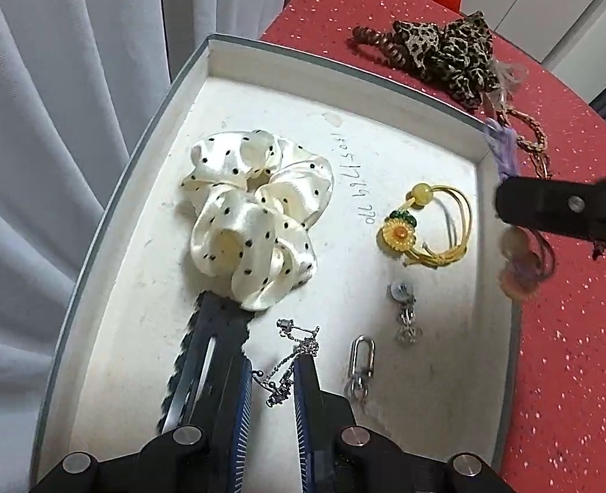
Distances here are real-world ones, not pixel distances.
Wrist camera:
Straight-line distance, the spot at 100,269 to the spot at 165,208? around 0.052 m
Straight-line distance, the spot at 111,78 to the spot at 267,117? around 0.257 m
Straight-line distance, the spot at 350,201 to the spot at 482,234? around 0.094 m
Depth reading at the spot at 100,269? around 0.145 m
distance from camera to the spot at 350,201? around 0.206 m
What's the distance to the spot at 554,227 from the camera position? around 0.106 m
Could you estimate how far the spot at 165,208 is from the camera? around 0.183 m
